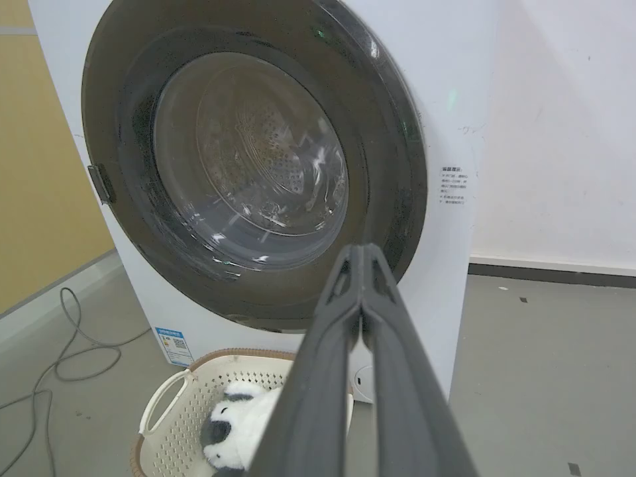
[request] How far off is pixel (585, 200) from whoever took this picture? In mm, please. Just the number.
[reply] 750
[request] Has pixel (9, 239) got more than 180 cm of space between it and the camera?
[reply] Nope
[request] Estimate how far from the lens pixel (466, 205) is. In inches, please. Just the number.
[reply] 14.9
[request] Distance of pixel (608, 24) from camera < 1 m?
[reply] Yep
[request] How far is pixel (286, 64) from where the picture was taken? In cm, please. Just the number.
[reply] 35.7
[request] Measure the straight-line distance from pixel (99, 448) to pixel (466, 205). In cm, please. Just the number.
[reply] 78.9
